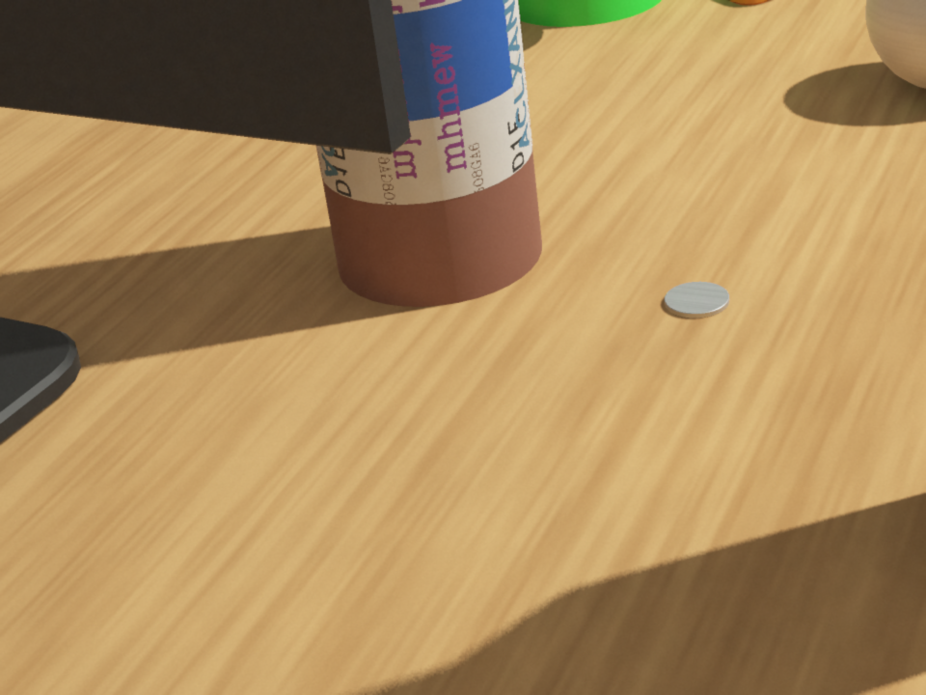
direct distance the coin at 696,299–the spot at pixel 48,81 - 25 centimeters.
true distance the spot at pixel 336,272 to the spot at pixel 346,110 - 26 centimeters.
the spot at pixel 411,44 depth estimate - 51 centimeters.
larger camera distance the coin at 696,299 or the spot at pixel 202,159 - The spot at pixel 202,159.
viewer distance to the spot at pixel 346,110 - 33 centimeters.
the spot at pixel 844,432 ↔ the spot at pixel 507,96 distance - 16 centimeters.
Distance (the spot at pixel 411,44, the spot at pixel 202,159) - 21 centimeters.
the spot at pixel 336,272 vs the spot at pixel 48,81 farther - The spot at pixel 336,272.
